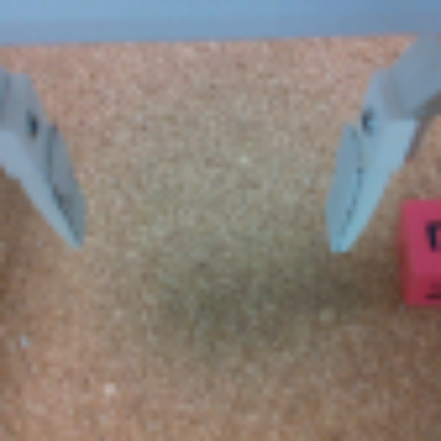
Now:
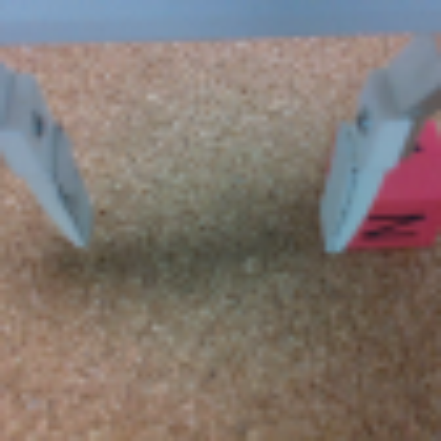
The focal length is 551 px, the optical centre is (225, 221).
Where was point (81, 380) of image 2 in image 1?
[184, 407]
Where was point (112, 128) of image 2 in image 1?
[206, 185]
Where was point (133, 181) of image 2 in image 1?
[224, 234]
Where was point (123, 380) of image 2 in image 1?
[216, 409]
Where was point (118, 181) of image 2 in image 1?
[211, 234]
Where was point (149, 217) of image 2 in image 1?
[237, 268]
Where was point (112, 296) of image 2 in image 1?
[207, 337]
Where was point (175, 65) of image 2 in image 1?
[260, 125]
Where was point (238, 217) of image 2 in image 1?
[313, 269]
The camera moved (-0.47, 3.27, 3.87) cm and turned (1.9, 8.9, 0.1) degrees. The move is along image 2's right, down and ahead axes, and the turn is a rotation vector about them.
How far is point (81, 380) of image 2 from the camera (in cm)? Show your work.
In image 1: (184, 407)
Lens distortion: small
With the camera's turn undone = (184, 407) rotated by (-1.9, -8.9, -0.1) degrees = (96, 433)
Disparity in y = 433 - 380 = 53 px
Pixels from centre = 433 - 221 = 212 px
Depth = (focal length × move down - pixels from centre × move ahead) / disparity = (551 × 3.27 - 212 × 3.87) / 53 = (1801.77 - 820.44) / 53 = 981.33 / 53 = 18.5 cm
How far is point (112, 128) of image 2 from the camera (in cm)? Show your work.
In image 1: (206, 185)
Lens distortion: small
With the camera's turn undone = (206, 185) rotated by (-1.9, -8.9, -0.1) degrees = (119, 203)
Disparity in y = 203 - 128 = 75 px
Pixels from centre = 203 - 221 = -18 px
Depth = (focal length × move down - pixels from centre × move ahead) / disparity = (551 × 3.27 - (-18) × 3.87) / 75 = (1801.77 - (-69.66)) / 75 = 1871.43 / 75 = 25.0 cm
